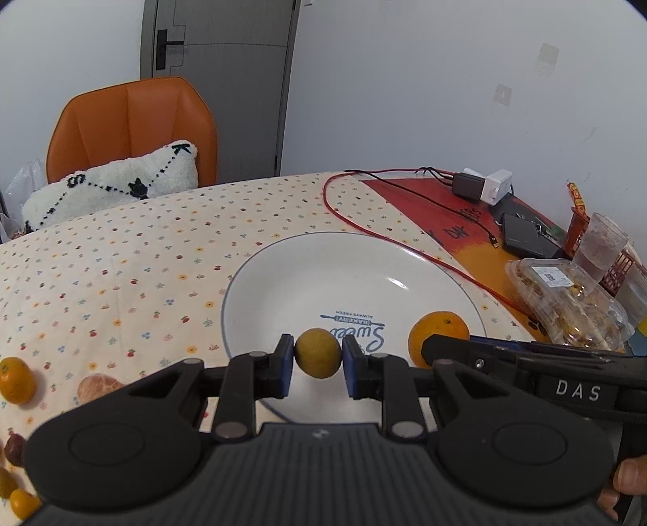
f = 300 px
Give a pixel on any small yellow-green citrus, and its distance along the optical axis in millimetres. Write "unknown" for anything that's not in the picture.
<318, 353>, 138 mm
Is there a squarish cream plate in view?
Nope
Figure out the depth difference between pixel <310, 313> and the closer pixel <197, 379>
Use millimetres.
170 mm
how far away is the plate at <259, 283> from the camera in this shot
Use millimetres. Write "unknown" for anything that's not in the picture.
244 mm
